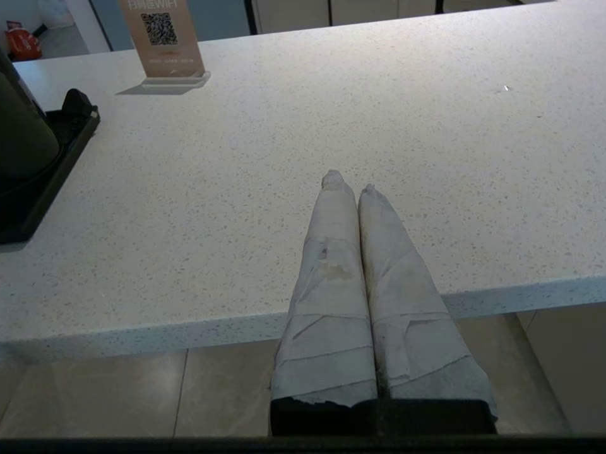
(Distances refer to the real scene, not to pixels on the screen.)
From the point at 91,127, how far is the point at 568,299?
1.887ft

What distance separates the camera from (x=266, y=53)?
65.0 centimetres

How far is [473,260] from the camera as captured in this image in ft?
1.107

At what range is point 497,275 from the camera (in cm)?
32.5

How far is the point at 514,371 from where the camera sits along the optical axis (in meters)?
1.055

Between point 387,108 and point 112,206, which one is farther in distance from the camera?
point 387,108

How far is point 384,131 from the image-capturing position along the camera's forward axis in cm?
47.6

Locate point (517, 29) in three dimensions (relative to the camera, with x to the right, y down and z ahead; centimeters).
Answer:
(34.3, -31.6, 62.7)

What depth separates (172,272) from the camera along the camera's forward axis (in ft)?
1.178

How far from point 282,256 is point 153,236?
5.19 inches

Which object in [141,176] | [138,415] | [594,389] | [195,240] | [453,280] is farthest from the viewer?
[138,415]

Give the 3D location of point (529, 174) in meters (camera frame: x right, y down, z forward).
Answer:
(0.232, -0.054, 0.401)

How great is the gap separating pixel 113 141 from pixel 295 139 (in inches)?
9.15

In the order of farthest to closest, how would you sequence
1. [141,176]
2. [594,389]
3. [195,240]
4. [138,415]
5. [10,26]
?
[10,26] → [138,415] → [594,389] → [141,176] → [195,240]

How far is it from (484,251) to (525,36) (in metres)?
0.455

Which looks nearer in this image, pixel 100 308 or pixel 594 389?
pixel 100 308

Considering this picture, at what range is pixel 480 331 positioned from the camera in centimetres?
114.6

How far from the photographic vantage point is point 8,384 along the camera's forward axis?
117.2 centimetres

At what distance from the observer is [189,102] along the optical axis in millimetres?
569

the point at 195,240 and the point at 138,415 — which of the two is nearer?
the point at 195,240

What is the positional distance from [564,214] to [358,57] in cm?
38.7

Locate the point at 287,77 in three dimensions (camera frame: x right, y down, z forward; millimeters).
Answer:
(-22, -218, 591)

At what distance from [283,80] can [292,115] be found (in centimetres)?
9.7
